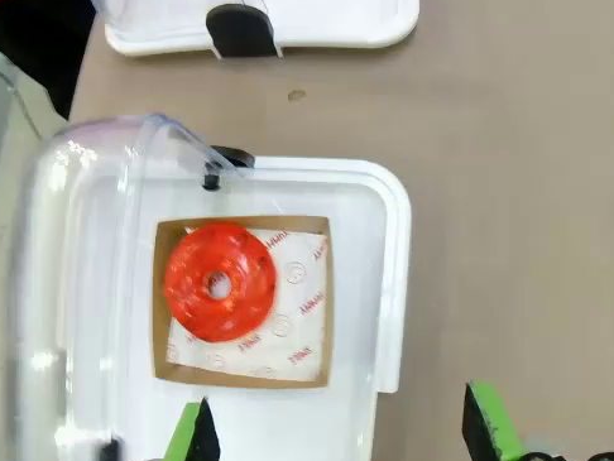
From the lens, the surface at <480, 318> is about 354 mm away.
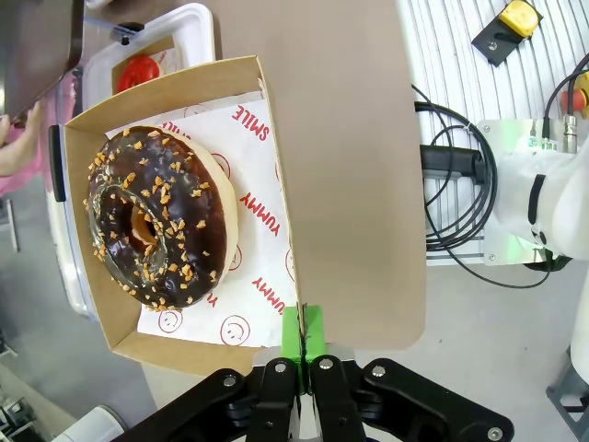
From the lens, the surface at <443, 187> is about 486 mm away.
